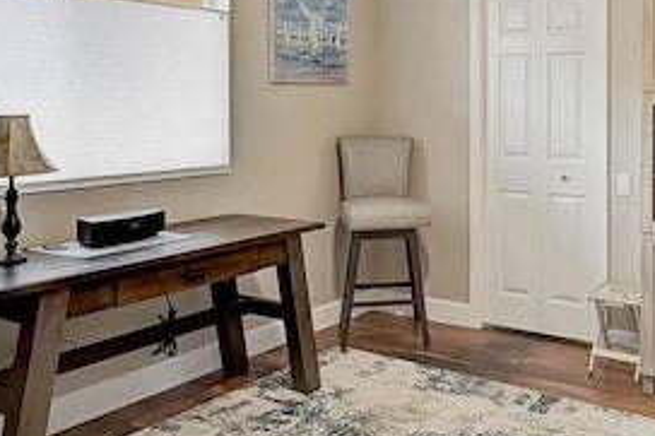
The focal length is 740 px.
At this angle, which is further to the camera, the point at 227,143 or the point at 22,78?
the point at 227,143

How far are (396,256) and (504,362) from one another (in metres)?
1.12

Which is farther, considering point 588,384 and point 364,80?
point 364,80

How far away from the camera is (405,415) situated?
3.37 m

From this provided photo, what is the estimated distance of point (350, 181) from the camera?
181 inches

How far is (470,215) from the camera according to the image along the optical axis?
4.52m

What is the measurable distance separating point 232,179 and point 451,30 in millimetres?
1580

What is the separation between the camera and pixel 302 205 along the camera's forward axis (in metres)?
4.47

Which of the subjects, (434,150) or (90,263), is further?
(434,150)

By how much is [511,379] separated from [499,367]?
181 mm

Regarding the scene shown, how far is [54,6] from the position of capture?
3283 millimetres

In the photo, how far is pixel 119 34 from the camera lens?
3.52m

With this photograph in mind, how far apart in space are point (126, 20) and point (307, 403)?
6.24 ft

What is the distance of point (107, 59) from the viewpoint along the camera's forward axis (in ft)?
11.4

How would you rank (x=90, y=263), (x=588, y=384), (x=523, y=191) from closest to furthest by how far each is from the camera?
(x=90, y=263), (x=588, y=384), (x=523, y=191)

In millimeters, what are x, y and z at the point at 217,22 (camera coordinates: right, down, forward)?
(-540, -999, 3885)

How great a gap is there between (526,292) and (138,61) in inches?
97.2

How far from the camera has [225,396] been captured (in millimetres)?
3747

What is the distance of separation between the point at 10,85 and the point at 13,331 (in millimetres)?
967

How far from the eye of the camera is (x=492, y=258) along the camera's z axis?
4.51 metres

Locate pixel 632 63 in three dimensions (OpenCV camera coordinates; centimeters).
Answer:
(162, -81, 368)

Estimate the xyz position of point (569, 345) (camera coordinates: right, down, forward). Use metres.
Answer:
(1.37, 0.73, 4.17)

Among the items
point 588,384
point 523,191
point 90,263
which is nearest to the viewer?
point 90,263
